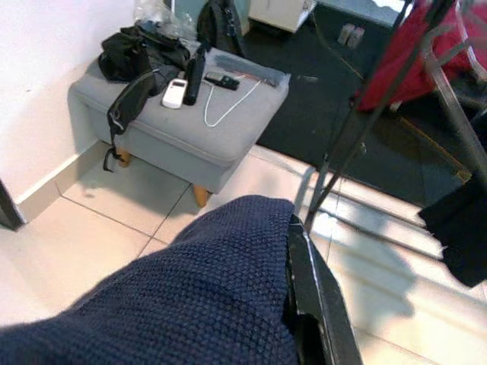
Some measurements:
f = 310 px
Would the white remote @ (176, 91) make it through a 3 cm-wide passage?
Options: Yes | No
No
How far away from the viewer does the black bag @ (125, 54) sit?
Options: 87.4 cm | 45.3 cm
87.4 cm
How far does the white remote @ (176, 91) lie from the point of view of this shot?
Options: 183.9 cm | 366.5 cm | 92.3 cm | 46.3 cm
92.3 cm
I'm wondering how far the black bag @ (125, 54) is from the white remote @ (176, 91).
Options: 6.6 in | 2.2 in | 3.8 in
6.6 in
